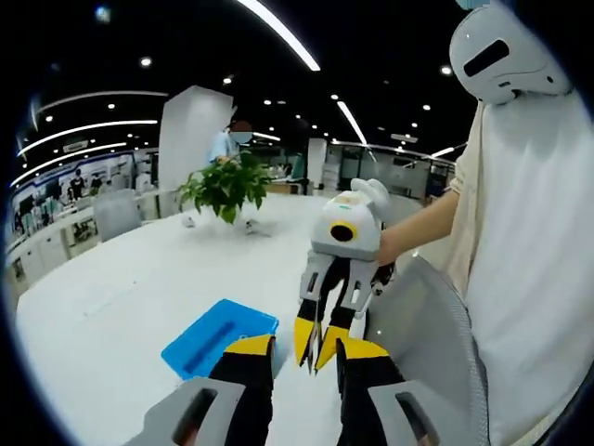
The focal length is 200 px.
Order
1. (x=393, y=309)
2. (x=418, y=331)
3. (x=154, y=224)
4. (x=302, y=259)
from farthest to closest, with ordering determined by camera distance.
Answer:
(x=154, y=224), (x=302, y=259), (x=393, y=309), (x=418, y=331)

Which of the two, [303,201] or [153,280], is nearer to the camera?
[153,280]

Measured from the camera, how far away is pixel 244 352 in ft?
0.277

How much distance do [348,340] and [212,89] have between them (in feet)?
13.021

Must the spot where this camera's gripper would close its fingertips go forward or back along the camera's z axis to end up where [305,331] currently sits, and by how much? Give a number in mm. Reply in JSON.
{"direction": "forward", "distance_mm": 64}

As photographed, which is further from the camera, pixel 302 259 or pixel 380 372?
pixel 302 259

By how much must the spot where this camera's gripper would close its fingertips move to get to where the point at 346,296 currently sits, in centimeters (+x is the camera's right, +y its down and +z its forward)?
(3.7, -0.1, 7.9)

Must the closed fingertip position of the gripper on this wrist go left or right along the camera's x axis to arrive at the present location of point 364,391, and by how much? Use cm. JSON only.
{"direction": "right", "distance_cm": 1.7}

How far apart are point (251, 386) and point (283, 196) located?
68.36 inches

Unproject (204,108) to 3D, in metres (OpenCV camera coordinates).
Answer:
(-1.752, -2.277, 2.412)

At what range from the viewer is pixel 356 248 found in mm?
198

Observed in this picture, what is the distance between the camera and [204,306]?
374 millimetres

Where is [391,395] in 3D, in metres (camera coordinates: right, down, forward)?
(0.029, 0.054, 0.048)

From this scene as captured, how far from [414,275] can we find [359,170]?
18.167 feet

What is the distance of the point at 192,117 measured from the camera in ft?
7.497

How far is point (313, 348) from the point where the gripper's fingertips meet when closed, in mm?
73

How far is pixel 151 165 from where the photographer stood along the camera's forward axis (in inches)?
131.12

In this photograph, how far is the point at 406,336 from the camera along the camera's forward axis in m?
0.284

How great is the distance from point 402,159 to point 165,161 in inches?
227.23

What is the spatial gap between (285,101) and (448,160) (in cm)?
486.9

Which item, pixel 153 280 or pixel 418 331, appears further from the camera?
pixel 153 280

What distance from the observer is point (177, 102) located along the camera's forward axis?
87.39 inches

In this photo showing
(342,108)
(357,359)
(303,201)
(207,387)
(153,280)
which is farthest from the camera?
(342,108)

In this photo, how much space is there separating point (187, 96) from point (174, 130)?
64.8 cm

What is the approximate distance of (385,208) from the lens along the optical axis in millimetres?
188

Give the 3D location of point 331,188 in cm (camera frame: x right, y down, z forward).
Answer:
(74.0, -162.4, 574.1)

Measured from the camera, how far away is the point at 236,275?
50.5cm
